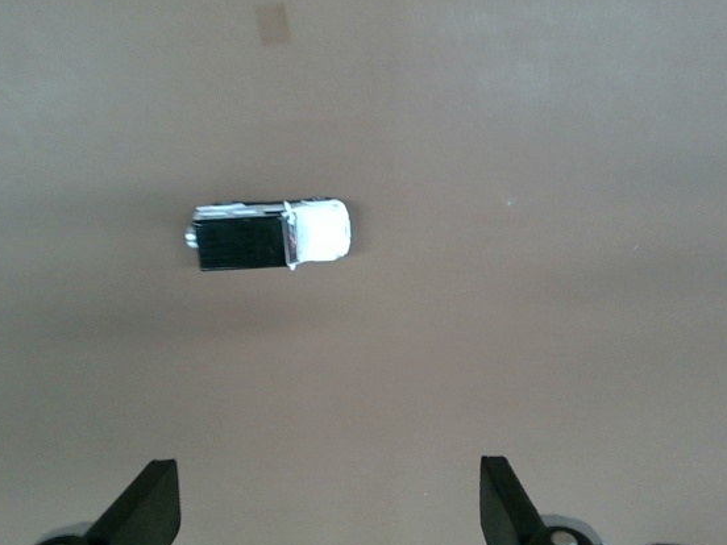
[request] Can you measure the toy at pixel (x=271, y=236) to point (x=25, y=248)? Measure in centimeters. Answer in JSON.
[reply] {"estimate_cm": 23.1}
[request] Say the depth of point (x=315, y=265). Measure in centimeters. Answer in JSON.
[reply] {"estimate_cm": 46.4}
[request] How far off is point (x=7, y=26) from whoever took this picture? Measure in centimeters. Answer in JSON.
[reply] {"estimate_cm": 39.5}
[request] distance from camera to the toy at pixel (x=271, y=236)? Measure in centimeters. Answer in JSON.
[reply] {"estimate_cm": 40.6}
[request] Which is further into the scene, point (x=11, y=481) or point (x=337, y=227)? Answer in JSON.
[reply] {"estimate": "point (x=11, y=481)"}
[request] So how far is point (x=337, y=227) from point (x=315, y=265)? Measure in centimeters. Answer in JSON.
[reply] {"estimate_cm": 5.2}
